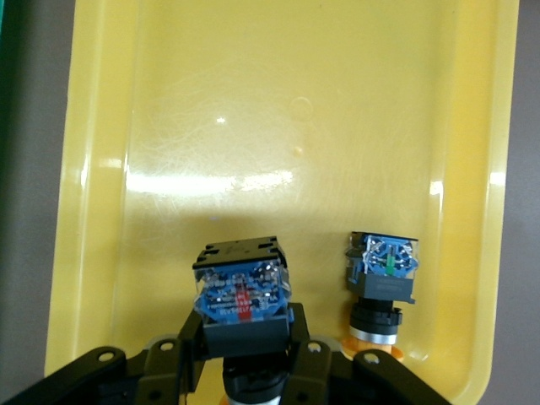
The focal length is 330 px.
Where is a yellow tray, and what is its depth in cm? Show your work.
Pixel: (302, 121)
Edges: (62, 169), (502, 203)
Size in pixels = √((502 - 62)² + (203 - 169)²) = 441 px
Physical size ≈ 26.5 cm
Depth = focal length · physical size / size in pixels = 330 · 26.5 / 441 = 19.8 cm
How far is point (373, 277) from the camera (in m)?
0.198
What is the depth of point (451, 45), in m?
0.234
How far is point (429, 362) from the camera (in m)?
0.229
